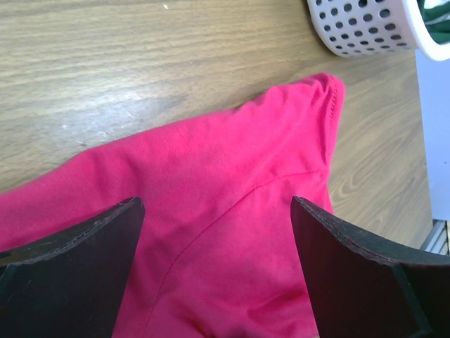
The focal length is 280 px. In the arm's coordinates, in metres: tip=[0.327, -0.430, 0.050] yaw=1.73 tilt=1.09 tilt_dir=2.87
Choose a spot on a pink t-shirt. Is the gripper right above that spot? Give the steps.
Pink t-shirt: pixel (216, 177)
Where the gripper would land: (193, 201)
Error right in the image: about 0.016 m
Error up in the image: about 0.015 m
Image right, in the arm's axes = (cos(yaw), sin(yaw)) = (cos(1.73), sin(1.73)) = (-0.159, 0.987)
Image up, in the arm's axes = (-sin(yaw), cos(yaw)) = (-0.987, -0.159)
Move = error right * image right + error up * image up = 0.016 * (-0.159, 0.987) + 0.015 * (-0.987, -0.159) = (-0.017, 0.013) m
Target = tip + move = (0.327, -0.430) + (-0.017, 0.013) = (0.310, -0.417) m
Length of the move = sqrt((-0.017)^2 + 0.013^2) = 0.021 m
Lined up (within 0.02 m)? 0.021 >= 0.02, so no
